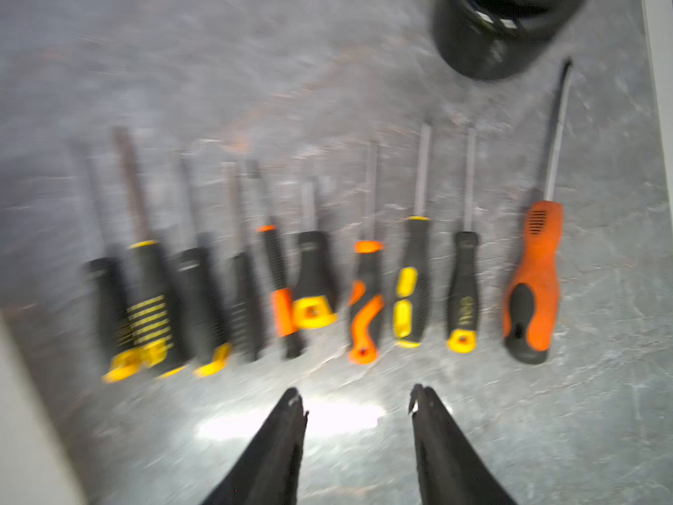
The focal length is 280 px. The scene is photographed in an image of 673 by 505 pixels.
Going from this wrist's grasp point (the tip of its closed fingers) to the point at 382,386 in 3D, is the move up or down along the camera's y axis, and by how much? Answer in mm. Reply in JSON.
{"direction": "down", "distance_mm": 45}

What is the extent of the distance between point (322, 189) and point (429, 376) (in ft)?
0.51

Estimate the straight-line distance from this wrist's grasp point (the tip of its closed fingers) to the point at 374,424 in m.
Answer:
0.14

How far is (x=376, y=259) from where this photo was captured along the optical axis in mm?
200

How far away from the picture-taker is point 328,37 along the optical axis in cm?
21.8

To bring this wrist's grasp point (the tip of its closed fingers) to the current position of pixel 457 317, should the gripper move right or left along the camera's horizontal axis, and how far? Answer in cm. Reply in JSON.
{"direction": "right", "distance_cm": 7.4}

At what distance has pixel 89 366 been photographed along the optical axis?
252 millimetres

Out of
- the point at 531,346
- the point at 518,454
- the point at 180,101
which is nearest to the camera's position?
the point at 531,346

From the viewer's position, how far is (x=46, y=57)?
25.5 cm

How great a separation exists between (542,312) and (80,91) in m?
0.39

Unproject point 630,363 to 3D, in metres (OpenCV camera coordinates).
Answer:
(0.208, 0.073, 0.187)

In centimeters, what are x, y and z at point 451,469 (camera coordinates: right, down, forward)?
(2.7, 4.7, 6.5)

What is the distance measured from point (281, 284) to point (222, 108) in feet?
0.46

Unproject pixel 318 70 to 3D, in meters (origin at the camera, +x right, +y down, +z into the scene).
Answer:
(-0.013, -0.132, 0.219)

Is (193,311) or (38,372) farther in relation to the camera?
(38,372)

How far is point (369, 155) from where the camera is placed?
0.702 feet

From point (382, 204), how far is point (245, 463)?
17.5 centimetres

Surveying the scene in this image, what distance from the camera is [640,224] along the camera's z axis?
0.18 metres

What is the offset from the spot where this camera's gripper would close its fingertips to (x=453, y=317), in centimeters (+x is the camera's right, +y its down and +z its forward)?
(7.2, -0.8, 9.1)

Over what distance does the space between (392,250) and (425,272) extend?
0.03 meters

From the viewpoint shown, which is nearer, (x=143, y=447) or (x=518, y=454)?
(x=518, y=454)

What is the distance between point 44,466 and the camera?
25.5 cm

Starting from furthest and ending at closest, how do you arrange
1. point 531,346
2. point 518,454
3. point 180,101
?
point 180,101, point 518,454, point 531,346

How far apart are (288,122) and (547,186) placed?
0.20 m

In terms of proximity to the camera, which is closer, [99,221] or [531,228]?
[531,228]

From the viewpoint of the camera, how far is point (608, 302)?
18.9 cm

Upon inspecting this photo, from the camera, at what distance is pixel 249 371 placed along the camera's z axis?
0.757ft
